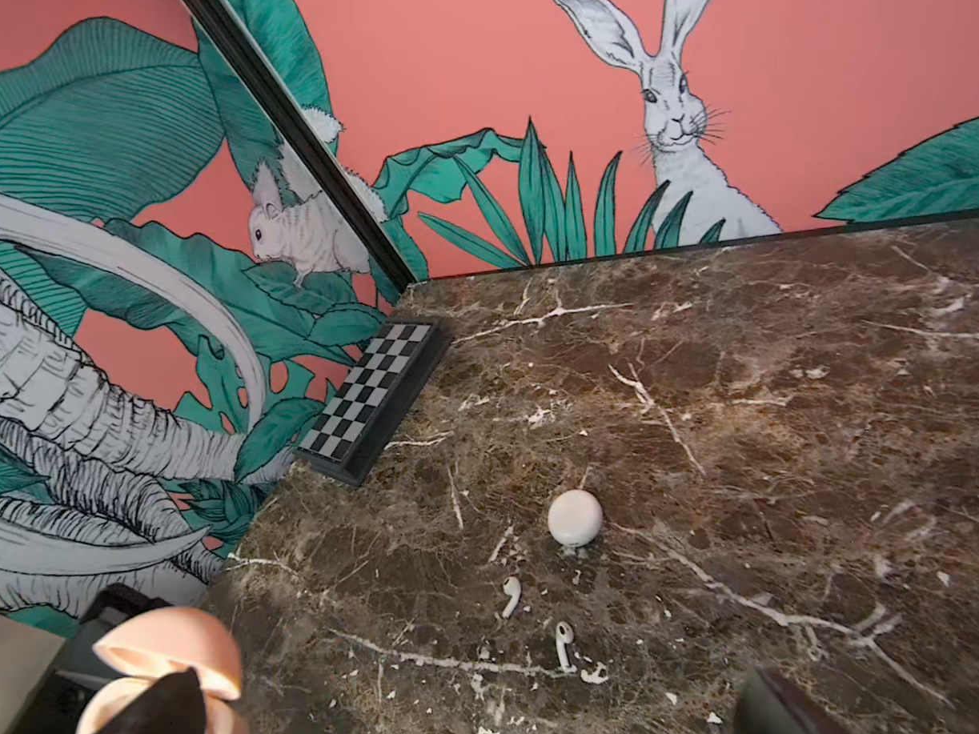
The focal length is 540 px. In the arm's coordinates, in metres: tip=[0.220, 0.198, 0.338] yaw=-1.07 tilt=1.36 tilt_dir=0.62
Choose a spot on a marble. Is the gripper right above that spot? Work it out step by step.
Marble: at (868, 479)
Going straight down, the gripper lands: below the image
Error right in the image ≈ 0.160 m
Error up in the image ≈ 0.217 m
Image right, in the arm's axes = (cos(yaw), sin(yaw)) = (cos(-1.07), sin(-1.07)) = (0.480, -0.877)
Image up, in the arm's axes = (-sin(yaw), cos(yaw)) = (0.877, 0.480)
Move = error right × image right + error up × image up = 0.160 × (0.480, -0.877) + 0.217 × (0.877, 0.480) = (0.267, -0.036) m
New position = tip + move = (0.220, 0.198) + (0.267, -0.036) = (0.487, 0.162) m
Distance to move = √(0.267² + (-0.036)²) = 0.269 m
Lined up (within 0.02 m)? 0.269 ≥ 0.02, so no
